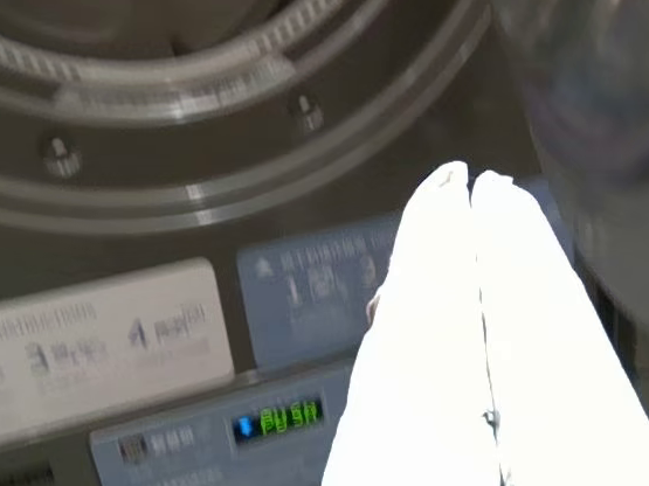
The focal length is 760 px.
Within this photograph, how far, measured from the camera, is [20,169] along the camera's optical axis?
0.49 metres

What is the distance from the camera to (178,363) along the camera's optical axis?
0.54m

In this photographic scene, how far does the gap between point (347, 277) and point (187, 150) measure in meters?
0.14

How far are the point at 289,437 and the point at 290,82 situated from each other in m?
0.27

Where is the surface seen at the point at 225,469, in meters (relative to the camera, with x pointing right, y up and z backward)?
(-0.073, -0.170, -0.585)

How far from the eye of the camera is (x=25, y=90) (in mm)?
487

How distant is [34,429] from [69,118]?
0.21 meters

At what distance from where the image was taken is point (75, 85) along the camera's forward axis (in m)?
0.50

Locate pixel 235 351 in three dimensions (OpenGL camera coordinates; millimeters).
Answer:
(-62, -77, -554)

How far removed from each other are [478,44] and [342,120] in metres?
0.11

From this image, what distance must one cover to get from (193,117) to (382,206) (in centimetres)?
14.5

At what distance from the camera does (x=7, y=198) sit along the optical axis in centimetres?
48.7

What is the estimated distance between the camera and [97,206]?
19.82 inches

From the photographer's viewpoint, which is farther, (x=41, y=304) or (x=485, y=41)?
(x=485, y=41)

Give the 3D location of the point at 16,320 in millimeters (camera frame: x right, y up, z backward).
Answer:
(-191, -49, -501)

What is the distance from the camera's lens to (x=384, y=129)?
547 mm

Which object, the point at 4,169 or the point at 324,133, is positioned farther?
the point at 324,133

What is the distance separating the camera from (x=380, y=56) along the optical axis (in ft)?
1.78

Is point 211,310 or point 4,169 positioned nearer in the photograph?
point 4,169

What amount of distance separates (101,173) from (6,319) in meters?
0.11

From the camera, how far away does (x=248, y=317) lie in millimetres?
549
